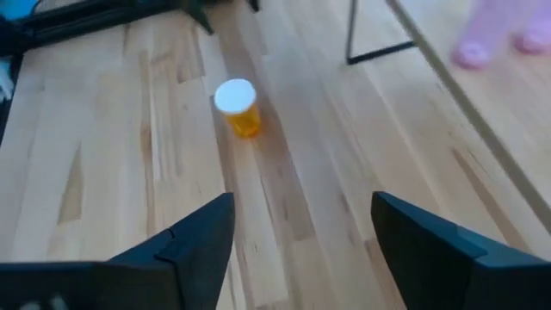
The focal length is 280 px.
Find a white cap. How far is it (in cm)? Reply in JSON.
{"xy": [236, 93], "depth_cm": 31.3}
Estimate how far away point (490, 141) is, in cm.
17.4
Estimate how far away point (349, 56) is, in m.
0.396
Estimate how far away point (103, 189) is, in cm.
35.0
